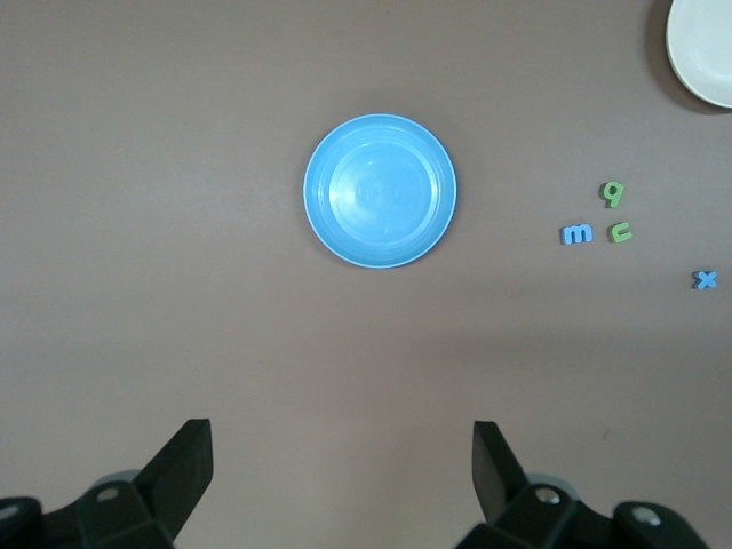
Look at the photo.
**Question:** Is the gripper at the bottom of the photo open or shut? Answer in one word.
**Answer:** Open

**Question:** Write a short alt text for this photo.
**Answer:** Plates and small letters on a plain surface

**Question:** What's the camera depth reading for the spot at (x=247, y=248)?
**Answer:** Estimated at 24.1 inches.

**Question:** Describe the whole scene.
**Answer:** A plain greyish-beige surface is seen from above, with a round blue plate near the upper middle and part of a white dish in the top right corner. Four small letters, two green and two blue, lie on the right side. The two black fingers of a gripper reach in from the bottom edge.

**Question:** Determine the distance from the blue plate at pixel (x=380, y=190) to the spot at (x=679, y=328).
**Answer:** Straight line: 18.1 inches.

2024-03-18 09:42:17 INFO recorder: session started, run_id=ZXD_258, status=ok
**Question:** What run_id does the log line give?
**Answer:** ZXD_258

